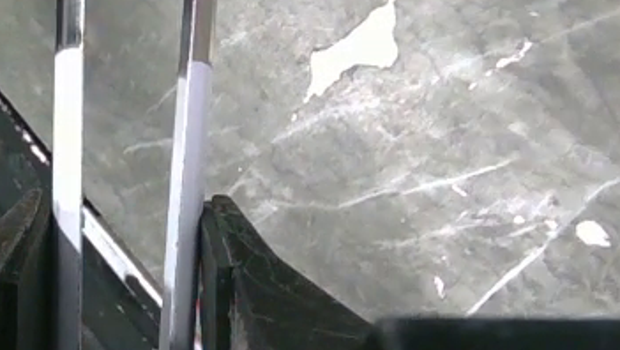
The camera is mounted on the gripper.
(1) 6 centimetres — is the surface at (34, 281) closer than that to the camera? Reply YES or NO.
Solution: NO
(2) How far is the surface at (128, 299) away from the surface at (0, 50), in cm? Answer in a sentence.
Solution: The vector from the surface at (128, 299) to the surface at (0, 50) has a length of 11.8 centimetres.
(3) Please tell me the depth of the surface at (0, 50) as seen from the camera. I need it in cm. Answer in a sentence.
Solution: The surface at (0, 50) appears at a camera distance of 30.6 centimetres.
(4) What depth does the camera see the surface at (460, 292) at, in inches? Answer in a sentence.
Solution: The estimated depth of the surface at (460, 292) from the camera is 9.7 inches.
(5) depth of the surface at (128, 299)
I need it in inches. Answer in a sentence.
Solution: The surface at (128, 299) lies at roughly 12.1 inches from the camera.
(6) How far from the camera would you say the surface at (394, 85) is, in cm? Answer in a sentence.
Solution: The surface at (394, 85) is at a depth of 23.8 centimetres.
